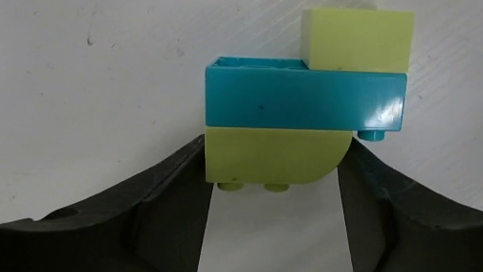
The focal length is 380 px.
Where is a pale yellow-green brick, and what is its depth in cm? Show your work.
Position in the image: (359, 39)
Edge pixels: (355, 71), (358, 9)
Size in pixels = √((358 - 355)² + (71 - 9)²) = 62 px
Actual size ≈ 1.8 cm
Depth = focal length × actual size / size in pixels = 380 × 1.8 / 62 = 11.0 cm
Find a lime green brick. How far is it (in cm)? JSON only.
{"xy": [272, 156], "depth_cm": 11.5}
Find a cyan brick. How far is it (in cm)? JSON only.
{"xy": [304, 99], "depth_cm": 11.1}
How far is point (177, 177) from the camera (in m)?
0.10
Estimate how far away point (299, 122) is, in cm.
11.3
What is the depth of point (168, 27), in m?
0.14
